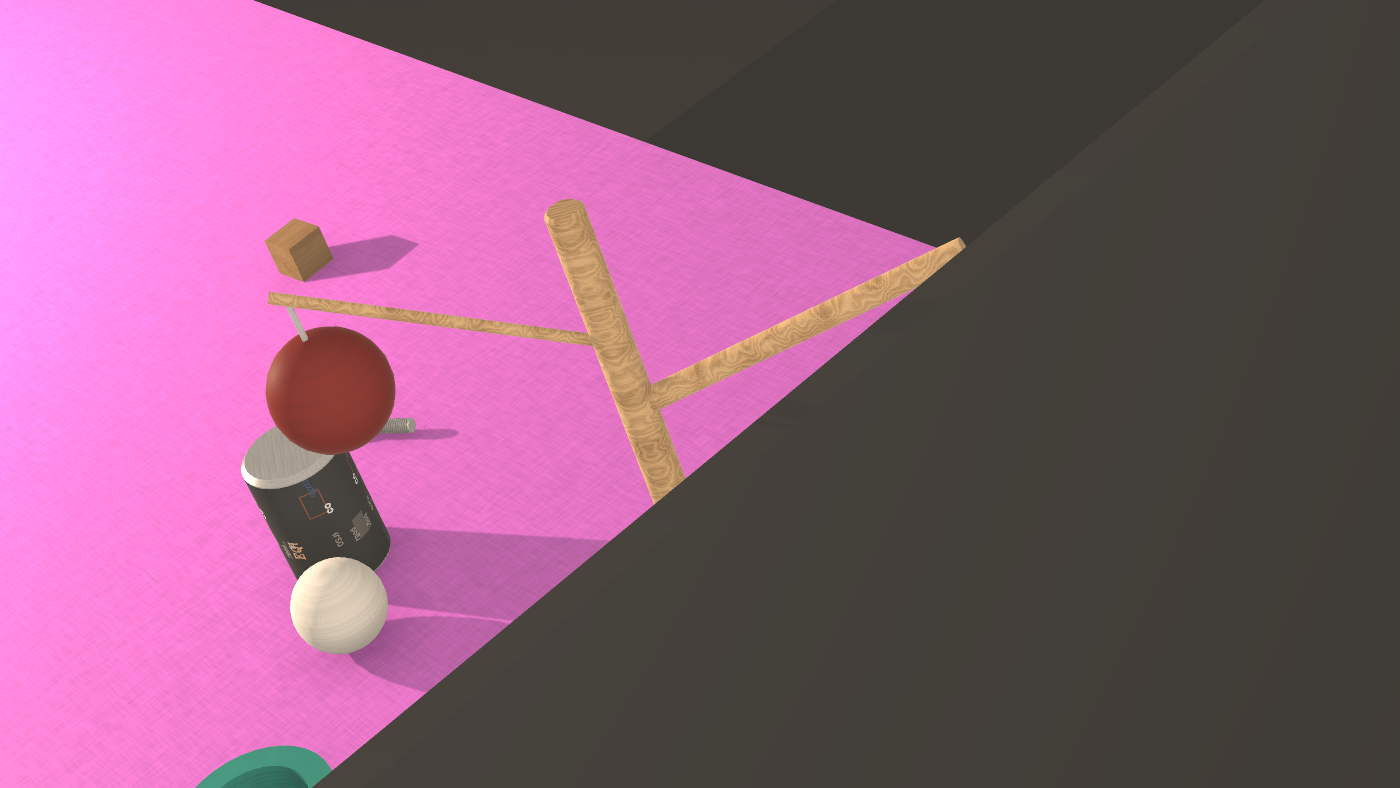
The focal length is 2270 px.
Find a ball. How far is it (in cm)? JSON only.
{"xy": [330, 390], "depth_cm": 114.9}
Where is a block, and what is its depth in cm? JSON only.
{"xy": [299, 250], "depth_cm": 197.5}
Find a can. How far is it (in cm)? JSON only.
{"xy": [314, 504], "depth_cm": 158.7}
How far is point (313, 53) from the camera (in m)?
2.336
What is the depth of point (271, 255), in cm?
199.9
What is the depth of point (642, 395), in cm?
117.5
